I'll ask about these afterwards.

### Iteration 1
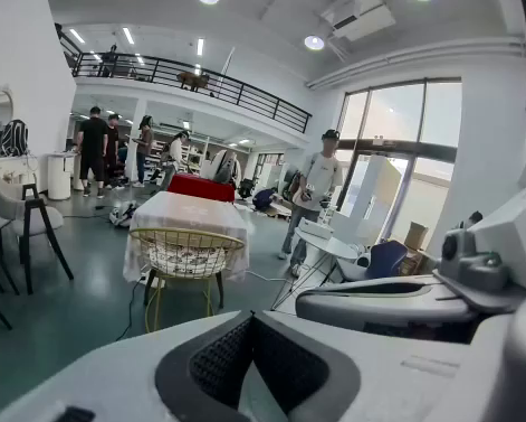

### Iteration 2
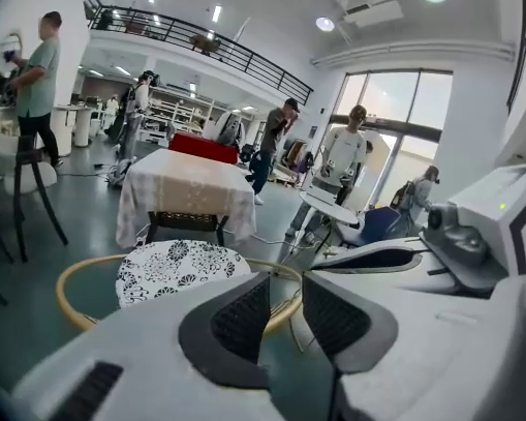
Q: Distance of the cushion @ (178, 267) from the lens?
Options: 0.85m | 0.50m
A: 0.50m
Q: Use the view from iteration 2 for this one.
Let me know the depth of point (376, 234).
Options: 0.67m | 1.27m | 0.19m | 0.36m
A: 1.27m
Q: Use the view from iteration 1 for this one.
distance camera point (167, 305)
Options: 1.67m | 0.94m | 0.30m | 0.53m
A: 0.94m
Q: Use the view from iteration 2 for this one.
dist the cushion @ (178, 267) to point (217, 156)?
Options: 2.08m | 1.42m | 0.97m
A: 1.42m
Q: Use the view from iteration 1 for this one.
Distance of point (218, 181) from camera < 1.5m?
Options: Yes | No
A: No
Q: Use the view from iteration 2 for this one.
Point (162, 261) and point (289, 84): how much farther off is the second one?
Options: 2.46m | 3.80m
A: 3.80m
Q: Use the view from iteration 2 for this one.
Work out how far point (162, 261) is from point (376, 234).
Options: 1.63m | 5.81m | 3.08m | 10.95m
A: 1.63m
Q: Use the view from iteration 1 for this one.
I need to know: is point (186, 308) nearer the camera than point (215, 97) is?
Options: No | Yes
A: Yes
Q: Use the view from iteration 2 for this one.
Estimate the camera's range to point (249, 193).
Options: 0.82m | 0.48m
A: 0.82m
